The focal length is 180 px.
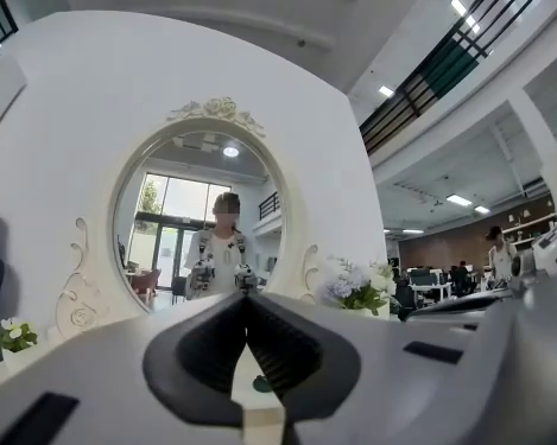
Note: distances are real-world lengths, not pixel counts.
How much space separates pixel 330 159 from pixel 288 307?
2.174 feet

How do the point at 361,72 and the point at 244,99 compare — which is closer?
the point at 244,99

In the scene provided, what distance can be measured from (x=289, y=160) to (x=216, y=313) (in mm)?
508

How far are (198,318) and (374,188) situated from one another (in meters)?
0.83

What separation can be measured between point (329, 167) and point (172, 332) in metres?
0.67

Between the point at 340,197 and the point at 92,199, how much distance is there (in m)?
0.74

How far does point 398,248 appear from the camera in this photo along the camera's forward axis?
16.632ft

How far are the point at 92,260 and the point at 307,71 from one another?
1.24 meters

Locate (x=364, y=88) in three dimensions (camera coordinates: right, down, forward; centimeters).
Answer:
(218.1, -309.7, 354.0)

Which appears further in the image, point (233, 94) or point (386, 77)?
point (386, 77)

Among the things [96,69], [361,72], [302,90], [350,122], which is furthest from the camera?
[361,72]

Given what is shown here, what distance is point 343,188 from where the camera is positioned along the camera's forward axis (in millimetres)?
650

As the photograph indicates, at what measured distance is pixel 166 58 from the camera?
45.3cm

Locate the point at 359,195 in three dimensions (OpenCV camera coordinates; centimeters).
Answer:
(31.5, -10.1, 68.3)

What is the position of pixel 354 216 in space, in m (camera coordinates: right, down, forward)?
(0.273, -0.019, 0.640)

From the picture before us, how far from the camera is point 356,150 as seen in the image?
0.76 metres

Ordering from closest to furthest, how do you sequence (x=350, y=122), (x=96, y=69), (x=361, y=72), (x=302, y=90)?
(x=96, y=69) → (x=302, y=90) → (x=350, y=122) → (x=361, y=72)

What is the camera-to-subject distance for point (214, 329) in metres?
0.08

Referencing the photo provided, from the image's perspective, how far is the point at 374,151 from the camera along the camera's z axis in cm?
297.4

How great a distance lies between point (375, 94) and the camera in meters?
3.67

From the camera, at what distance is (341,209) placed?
0.62 m

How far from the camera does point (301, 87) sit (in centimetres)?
73.4
